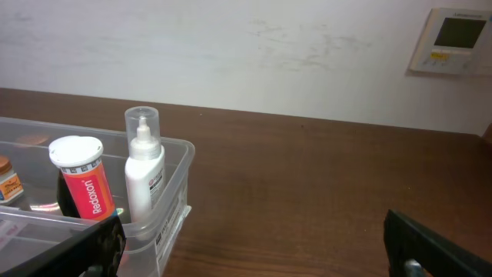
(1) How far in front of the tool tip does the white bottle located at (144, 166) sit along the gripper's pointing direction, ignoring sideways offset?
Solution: It's 0.132 metres.
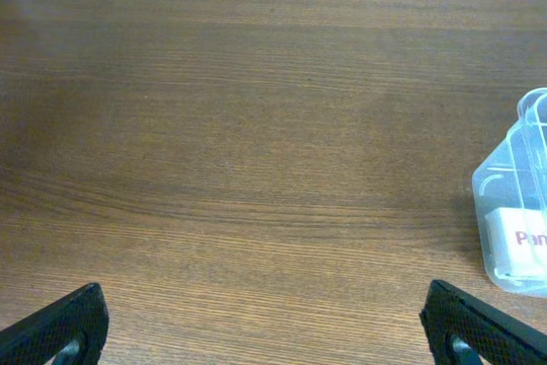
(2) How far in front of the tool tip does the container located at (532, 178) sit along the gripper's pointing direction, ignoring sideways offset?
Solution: It's 0.119 metres.
